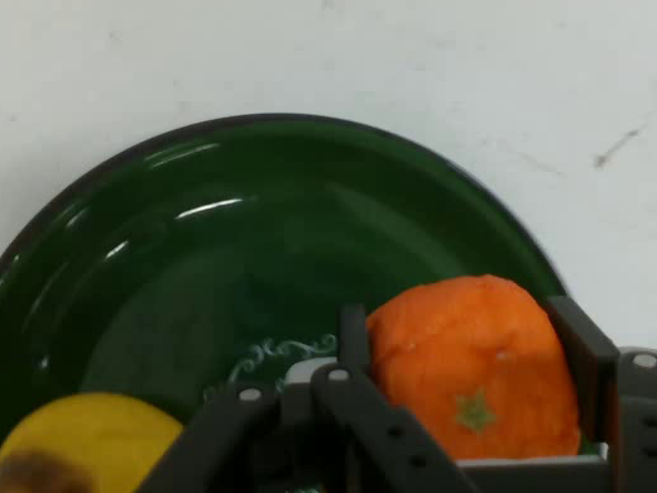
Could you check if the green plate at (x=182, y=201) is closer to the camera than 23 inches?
Yes.
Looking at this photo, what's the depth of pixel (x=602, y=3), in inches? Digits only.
12.7
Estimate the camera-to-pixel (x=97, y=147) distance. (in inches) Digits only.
12.2
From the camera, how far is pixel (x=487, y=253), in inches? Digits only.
11.0
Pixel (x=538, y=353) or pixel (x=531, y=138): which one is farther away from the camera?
pixel (x=531, y=138)
